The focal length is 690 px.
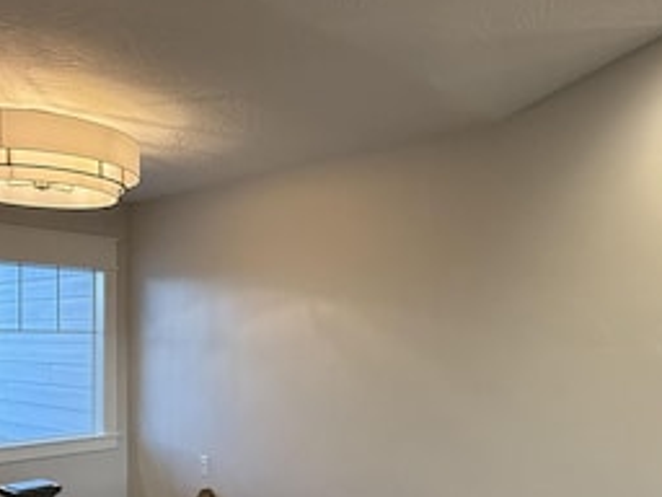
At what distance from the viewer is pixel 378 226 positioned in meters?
3.61

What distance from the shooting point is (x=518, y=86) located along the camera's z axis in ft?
9.09

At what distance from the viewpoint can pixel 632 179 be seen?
7.94ft

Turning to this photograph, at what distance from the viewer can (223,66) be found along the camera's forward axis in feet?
8.97

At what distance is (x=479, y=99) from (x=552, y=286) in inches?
32.6

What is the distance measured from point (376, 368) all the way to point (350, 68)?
1.51 metres

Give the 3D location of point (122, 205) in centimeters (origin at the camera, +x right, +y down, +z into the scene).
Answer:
(-137, -25, 520)

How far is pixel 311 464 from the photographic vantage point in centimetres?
380

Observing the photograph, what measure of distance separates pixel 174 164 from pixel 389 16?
2093mm

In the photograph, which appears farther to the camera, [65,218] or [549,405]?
[65,218]

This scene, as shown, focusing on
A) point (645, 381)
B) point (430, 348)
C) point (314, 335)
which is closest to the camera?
point (645, 381)

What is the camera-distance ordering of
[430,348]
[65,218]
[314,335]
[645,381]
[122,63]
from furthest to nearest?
[65,218] → [314,335] → [430,348] → [122,63] → [645,381]

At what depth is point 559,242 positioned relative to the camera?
2689 millimetres

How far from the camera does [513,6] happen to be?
2209 millimetres

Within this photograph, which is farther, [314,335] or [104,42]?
[314,335]

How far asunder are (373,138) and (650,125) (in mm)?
1450

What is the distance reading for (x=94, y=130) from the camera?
281 centimetres

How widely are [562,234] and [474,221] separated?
1.69ft

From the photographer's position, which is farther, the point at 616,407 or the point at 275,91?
the point at 275,91

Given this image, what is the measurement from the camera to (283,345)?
4.05 metres

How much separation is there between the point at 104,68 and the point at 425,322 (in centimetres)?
166

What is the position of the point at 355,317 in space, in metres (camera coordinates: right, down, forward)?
(0.16, 0.38, 3.66)

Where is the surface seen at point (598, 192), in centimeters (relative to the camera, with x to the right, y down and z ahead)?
(104, -21, 255)
